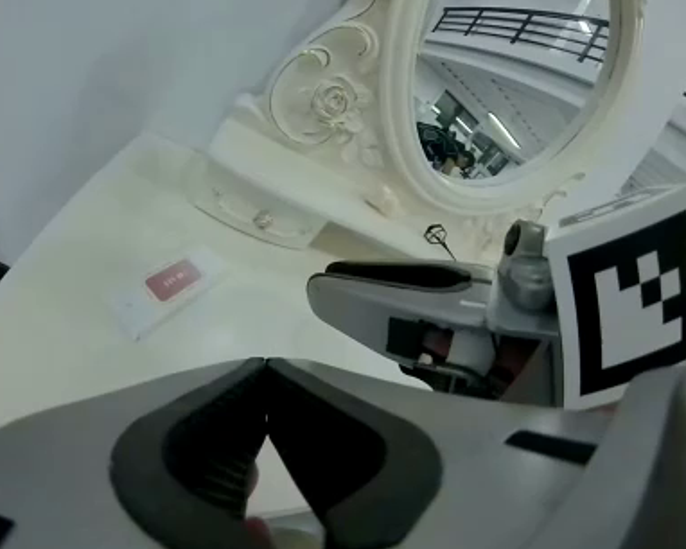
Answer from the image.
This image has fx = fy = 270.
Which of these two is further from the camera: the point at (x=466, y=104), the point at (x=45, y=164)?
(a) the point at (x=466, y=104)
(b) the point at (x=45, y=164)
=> a
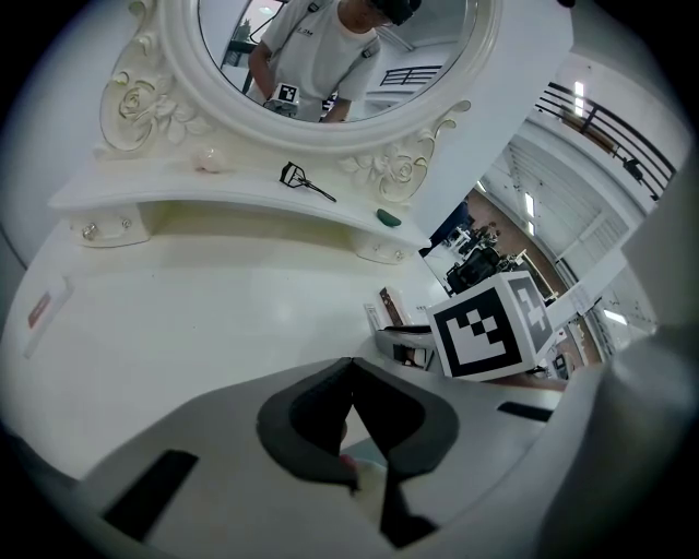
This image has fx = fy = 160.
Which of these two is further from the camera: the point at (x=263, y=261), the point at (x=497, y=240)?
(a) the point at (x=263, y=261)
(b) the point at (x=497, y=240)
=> b
